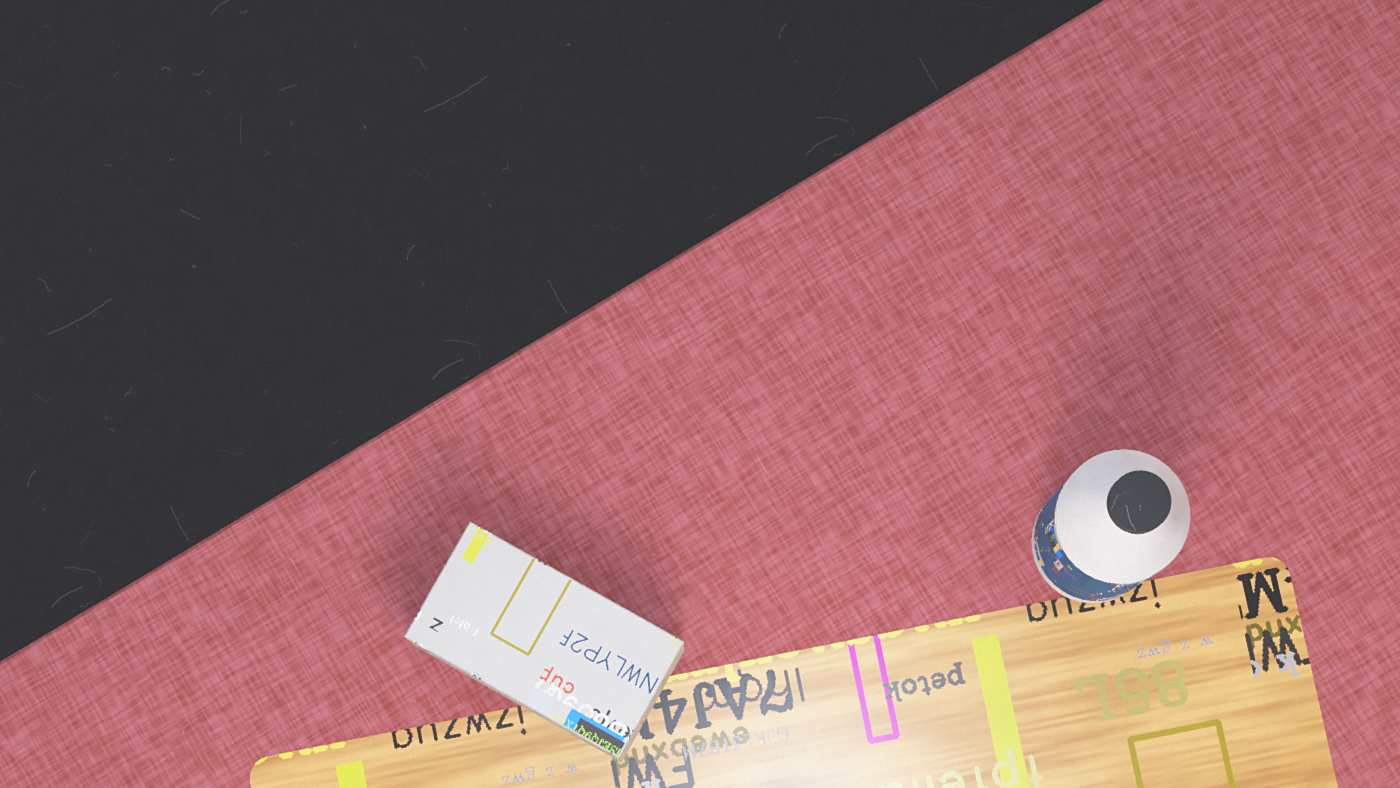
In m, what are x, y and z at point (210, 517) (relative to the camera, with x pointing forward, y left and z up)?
(2.835, 0.401, -0.101)

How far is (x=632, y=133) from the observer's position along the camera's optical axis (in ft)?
9.449

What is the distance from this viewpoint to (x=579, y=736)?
1.809m

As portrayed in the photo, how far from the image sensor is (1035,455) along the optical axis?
1886 millimetres

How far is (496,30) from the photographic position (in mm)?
2892

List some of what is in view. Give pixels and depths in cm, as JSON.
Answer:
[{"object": "bottle", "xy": [1111, 526], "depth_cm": 169.8}]

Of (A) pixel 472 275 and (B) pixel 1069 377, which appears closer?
(B) pixel 1069 377

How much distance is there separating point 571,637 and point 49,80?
125.0cm

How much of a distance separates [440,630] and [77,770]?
8.85 inches

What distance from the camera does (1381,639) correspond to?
187.2 centimetres

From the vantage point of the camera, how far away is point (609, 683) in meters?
1.795

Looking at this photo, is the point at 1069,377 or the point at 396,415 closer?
the point at 1069,377

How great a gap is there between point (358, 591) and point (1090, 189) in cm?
45.8

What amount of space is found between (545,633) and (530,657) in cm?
1.5

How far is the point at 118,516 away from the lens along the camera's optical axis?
2.835 m

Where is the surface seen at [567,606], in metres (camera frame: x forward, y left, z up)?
(1.800, 0.069, -0.111)

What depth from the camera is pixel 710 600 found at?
1.875m

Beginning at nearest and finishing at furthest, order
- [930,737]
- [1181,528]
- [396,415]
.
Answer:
1. [1181,528]
2. [930,737]
3. [396,415]
